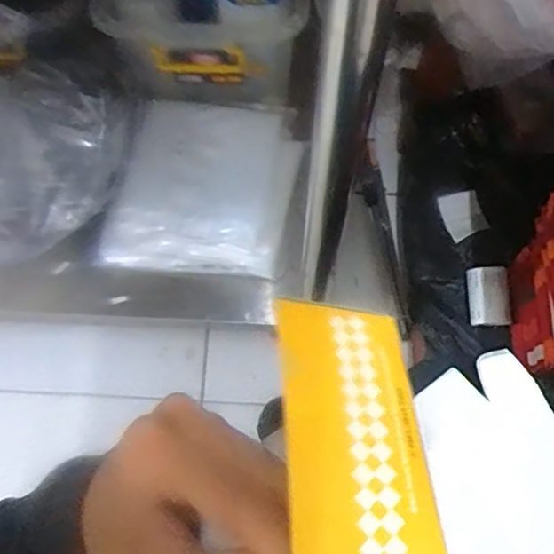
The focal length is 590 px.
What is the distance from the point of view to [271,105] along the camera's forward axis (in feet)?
2.97

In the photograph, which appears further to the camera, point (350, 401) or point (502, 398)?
point (502, 398)

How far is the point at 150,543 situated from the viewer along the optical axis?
0.20m

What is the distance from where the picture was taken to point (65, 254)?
884 mm

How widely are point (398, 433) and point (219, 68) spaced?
0.72 m

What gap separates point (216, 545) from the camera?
194mm

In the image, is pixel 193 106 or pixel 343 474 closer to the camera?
pixel 343 474

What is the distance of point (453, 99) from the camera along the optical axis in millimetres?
1002

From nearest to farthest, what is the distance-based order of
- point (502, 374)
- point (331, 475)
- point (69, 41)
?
1. point (331, 475)
2. point (502, 374)
3. point (69, 41)

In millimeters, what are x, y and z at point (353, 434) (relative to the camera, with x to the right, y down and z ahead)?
(25, 52, 195)

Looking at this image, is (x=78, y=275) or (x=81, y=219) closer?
(x=81, y=219)

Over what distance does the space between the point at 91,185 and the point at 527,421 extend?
0.62m

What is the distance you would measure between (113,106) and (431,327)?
0.55 meters

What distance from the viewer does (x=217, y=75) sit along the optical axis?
842 millimetres

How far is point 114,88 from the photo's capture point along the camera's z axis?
2.594 feet

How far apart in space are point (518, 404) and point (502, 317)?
0.46 meters

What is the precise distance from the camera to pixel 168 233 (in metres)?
0.84

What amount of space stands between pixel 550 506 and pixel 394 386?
0.28 metres

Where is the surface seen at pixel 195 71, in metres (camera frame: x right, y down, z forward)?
(-0.114, -0.289, 0.830)

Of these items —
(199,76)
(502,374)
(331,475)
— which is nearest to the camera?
(331,475)

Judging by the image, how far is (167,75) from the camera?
2.716 ft

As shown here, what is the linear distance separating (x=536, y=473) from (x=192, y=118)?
661 mm

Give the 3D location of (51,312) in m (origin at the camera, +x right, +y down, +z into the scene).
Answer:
(-0.359, 0.057, 0.941)
